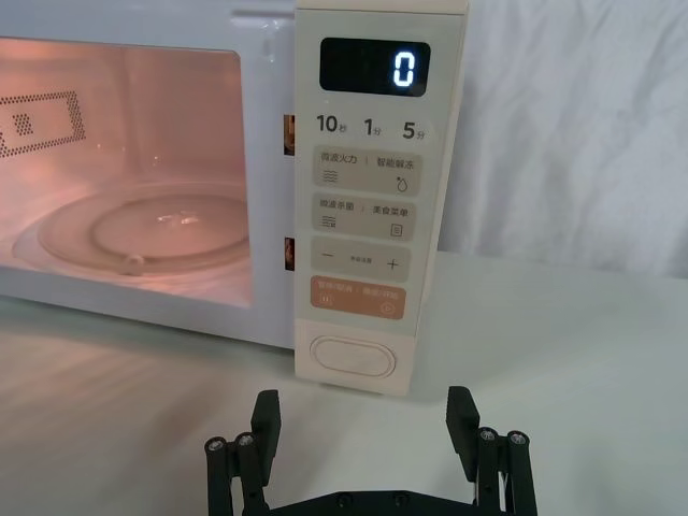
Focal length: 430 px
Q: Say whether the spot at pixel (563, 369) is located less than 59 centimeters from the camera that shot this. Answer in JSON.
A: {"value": true}
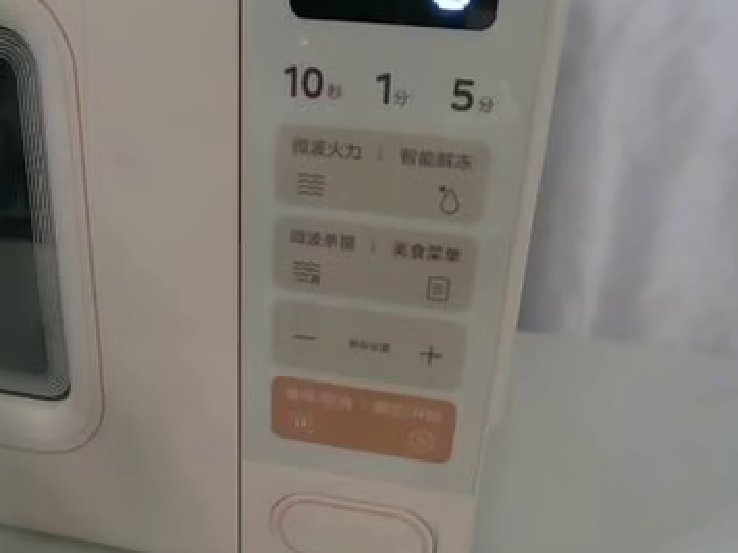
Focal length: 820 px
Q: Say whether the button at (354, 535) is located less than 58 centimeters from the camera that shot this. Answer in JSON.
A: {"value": true}
